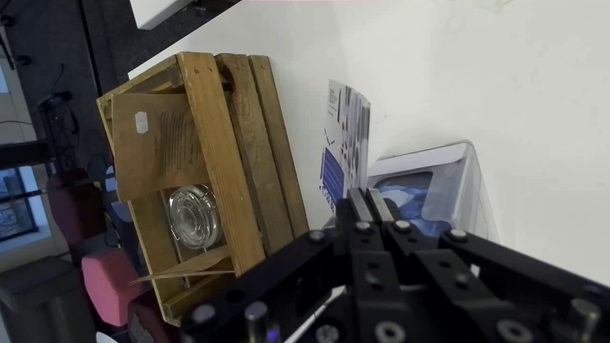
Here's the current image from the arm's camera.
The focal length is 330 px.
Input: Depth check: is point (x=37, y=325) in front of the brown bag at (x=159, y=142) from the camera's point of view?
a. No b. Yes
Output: a
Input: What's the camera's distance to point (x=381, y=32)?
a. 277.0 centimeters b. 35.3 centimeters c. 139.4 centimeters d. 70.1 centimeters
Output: b
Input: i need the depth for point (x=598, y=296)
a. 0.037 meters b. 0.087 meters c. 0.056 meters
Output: b
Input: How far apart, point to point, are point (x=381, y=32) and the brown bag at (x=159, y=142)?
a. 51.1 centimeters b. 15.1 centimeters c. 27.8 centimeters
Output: c
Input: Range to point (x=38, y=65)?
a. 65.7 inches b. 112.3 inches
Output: b
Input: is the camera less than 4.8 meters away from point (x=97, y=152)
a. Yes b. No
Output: a
